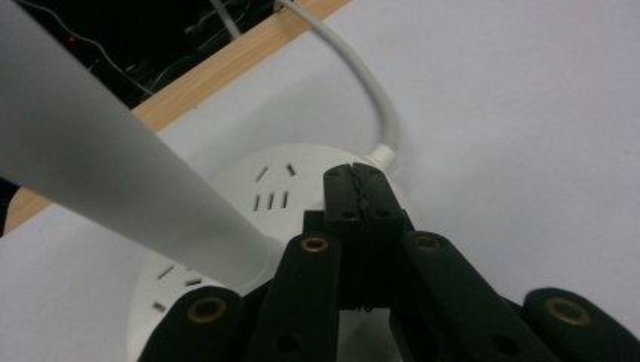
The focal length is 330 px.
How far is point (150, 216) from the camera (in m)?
0.072
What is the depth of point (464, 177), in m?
0.144
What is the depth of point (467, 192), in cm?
14.0
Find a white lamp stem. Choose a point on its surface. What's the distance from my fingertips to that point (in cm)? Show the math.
Where the fingertips would meet: pixel (348, 202), depth ≈ 11.4 cm
White lamp stem: pixel (113, 181), depth ≈ 6.3 cm
Ahead = object depth - fingertip depth = 6.3 - 11.4 = -5.1 cm
Right of the fingertips ≈ -5.0 cm
Down from the fingertips ≈ -0.7 cm
Distance = √(ahead² + right² + down²) = √((-5.1)² + (-5.0)² + (-0.7)²) = 7.2 cm
